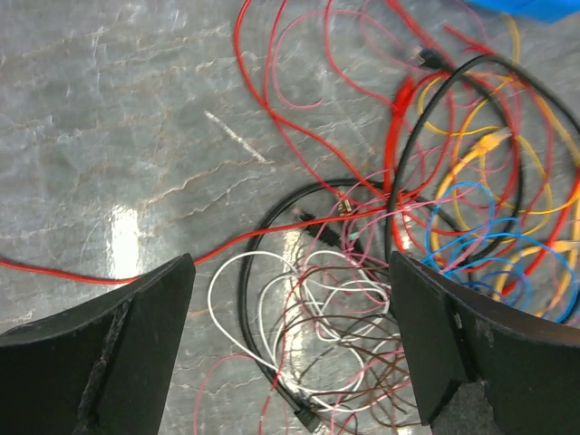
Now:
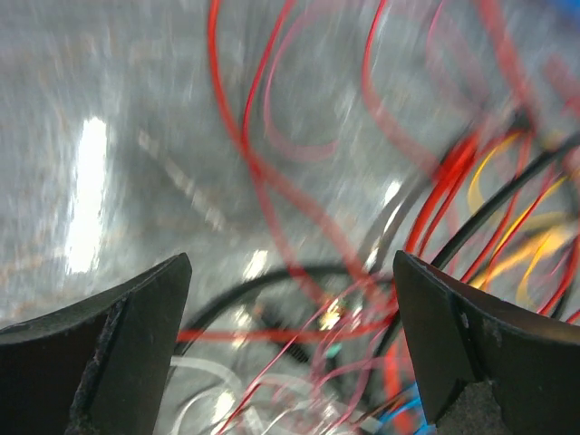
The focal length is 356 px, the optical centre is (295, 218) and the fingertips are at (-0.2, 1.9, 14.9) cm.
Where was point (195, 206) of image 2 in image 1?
[246, 149]
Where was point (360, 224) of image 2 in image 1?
[351, 148]
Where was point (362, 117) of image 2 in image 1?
[333, 83]
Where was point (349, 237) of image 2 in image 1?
[346, 157]
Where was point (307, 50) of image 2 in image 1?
[292, 46]
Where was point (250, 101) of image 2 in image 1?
[265, 80]
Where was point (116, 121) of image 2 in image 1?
[193, 107]
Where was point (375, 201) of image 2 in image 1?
[357, 133]
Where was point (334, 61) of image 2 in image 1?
[310, 51]
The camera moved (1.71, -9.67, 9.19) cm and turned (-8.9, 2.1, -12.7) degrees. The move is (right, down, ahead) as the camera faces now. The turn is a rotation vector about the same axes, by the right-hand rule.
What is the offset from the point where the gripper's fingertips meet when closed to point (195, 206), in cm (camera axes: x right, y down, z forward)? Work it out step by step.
Same point in image 1: (246, 149)
Lens distortion: small
With the camera's turn undone = (246, 149) rotated by (8.9, -2.1, 12.7) degrees = (254, 78)
Shift in y = 78 − 206 = -128 px
Pixels from centre = 78 − 218 = -140 px
Depth = (focal length × move down − pixels from centre × move ahead) ÷ shift = (356 × (-9.67) − (-140) × 9.19) ÷ (-128) = (-3442.52 − (-1286.6)) ÷ (-128) = -2155.92 ÷ (-128) = 16.8 cm
Right of the camera = (x − centre x) × depth ÷ focal length = (195 − 295) × 16.8 ÷ 356 = -4.7 cm
Down from the camera = (y − centre y) × depth ÷ focal length = (206 − 218) × 16.8 ÷ 356 = -0.6 cm
Offset = (right, down, depth) − fingertips = (-4.7, -0.6, 16.8) − (-0.2, 1.9, 14.9) = (-4.5, -2.5, 1.9) cm
Is that point where the fingertips would close? no
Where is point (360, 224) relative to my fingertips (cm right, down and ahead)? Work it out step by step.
Same point in image 1: (351, 148)
Lens distortion: small
With the camera's turn undone = (351, 148) rotated by (8.9, -2.1, 12.7) degrees = (361, 103)
Shift in y = 103 − 224 = -121 px
Pixels from centre = 103 − 218 = -115 px
Depth = (focal length × move down − pixels from centre × move ahead) ÷ shift = (356 × (-9.67) − (-115) × 9.19) ÷ (-121) = (-3442.52 − (-1056.85)) ÷ (-121) = -2385.67 ÷ (-121) = 19.7 cm
Right of the camera = (x − centre x) × depth ÷ focal length = (360 − 295) × 19.7 ÷ 356 = 3.6 cm
Down from the camera = (y − centre y) × depth ÷ focal length = (224 − 218) × 19.7 ÷ 356 = 0.3 cm
Offset = (right, down, depth) − fingertips = (3.6, 0.3, 19.7) − (-0.2, 1.9, 14.9) = (3.8, -1.6, 4.8) cm
Is that point where the fingertips would close? no
